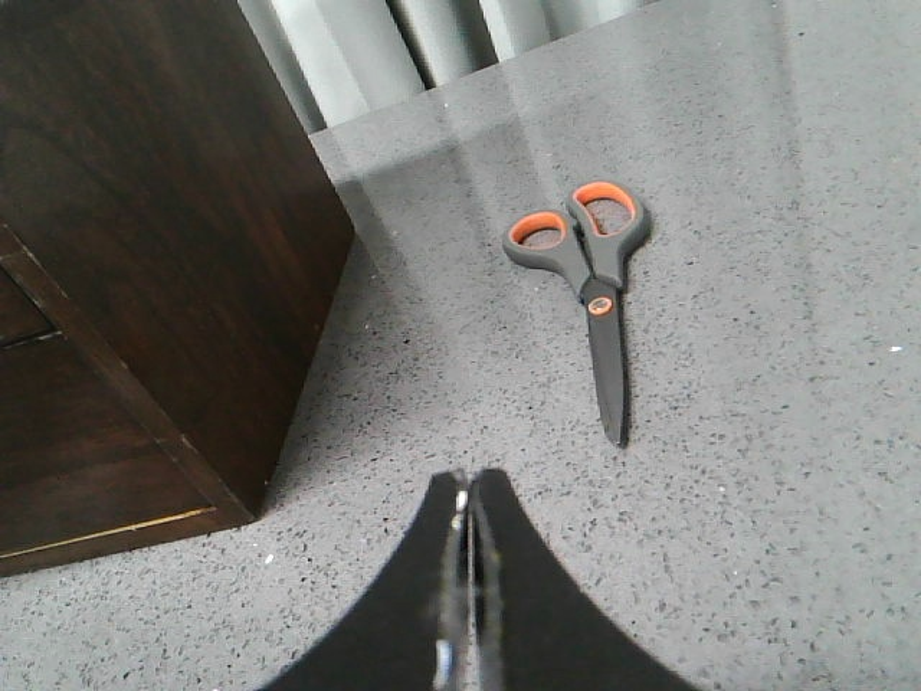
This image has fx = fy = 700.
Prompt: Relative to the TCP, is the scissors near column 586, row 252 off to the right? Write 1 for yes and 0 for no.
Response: 1

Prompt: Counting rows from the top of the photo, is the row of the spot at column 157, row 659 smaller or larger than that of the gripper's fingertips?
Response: The row number is larger for the spot at column 157, row 659.

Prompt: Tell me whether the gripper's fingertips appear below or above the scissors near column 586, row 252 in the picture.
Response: In the picture, the gripper's fingertips are below the scissors near column 586, row 252.

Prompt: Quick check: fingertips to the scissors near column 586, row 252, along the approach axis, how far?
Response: It's 0.272 m.

